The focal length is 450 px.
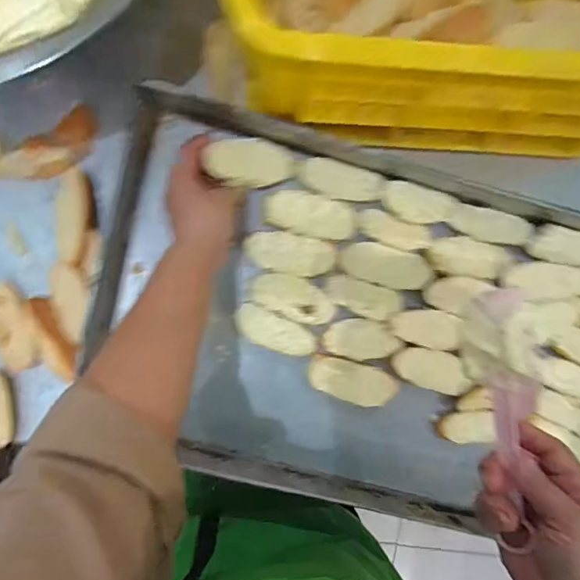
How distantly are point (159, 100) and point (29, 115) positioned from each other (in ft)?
0.54

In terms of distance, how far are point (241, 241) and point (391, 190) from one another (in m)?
0.17

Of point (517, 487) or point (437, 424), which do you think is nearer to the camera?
point (517, 487)

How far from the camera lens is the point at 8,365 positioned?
0.49 meters

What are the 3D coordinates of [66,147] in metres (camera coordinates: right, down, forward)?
(-0.240, -0.146, 0.521)

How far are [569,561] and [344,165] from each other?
1.333ft

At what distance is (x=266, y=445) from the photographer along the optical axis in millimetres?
517

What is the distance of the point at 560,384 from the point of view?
20.88 inches

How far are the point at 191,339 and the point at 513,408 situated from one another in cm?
25.0

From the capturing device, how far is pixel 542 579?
28.2cm

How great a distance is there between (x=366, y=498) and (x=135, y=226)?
401 mm

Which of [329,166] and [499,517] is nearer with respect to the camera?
[499,517]

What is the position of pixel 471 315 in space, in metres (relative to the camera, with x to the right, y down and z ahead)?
(0.135, 0.022, 0.340)

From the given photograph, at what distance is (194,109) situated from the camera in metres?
0.49

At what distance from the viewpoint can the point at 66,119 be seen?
0.53m

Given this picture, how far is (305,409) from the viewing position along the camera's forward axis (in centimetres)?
52.9

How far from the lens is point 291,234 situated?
0.51 meters

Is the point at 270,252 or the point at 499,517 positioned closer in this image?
the point at 499,517

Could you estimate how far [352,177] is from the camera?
51.5cm

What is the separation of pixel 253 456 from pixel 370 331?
201 mm

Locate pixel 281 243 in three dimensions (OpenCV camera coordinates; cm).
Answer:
(-0.9, -4.5, 51.3)
